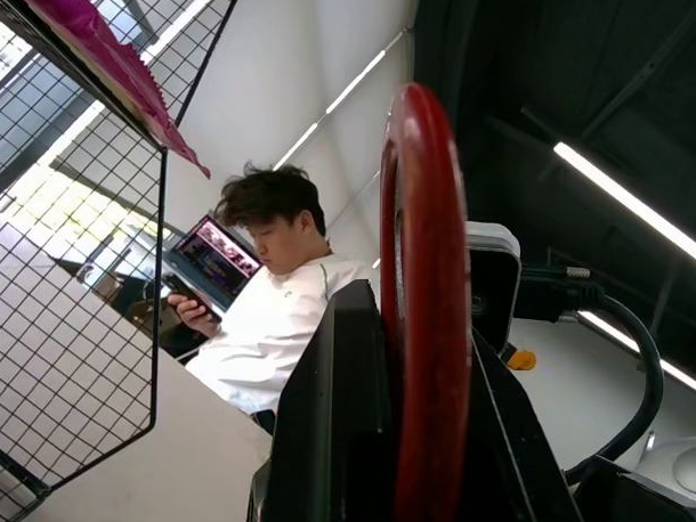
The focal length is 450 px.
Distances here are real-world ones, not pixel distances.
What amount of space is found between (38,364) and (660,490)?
433 millimetres

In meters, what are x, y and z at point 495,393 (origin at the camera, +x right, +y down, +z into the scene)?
(0.022, 0.020, 0.068)

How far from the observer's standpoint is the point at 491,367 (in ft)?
0.228

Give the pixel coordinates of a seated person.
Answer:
(272,318)

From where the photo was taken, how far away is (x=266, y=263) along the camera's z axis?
1016 millimetres

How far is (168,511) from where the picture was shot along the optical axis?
350 mm

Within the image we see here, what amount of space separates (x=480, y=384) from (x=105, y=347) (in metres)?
0.525

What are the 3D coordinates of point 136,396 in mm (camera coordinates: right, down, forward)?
(-215, 138, 454)

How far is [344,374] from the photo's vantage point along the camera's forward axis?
6.7 centimetres

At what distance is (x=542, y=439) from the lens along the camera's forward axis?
64 millimetres

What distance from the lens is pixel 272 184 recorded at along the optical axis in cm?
97.8

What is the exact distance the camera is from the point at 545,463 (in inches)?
2.42

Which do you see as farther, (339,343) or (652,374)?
(652,374)

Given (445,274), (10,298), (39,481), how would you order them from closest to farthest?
(445,274), (39,481), (10,298)

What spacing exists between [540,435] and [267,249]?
0.957 meters

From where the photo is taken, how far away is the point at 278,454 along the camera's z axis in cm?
6.1

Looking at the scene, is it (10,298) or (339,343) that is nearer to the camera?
(339,343)

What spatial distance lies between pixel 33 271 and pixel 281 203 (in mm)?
522
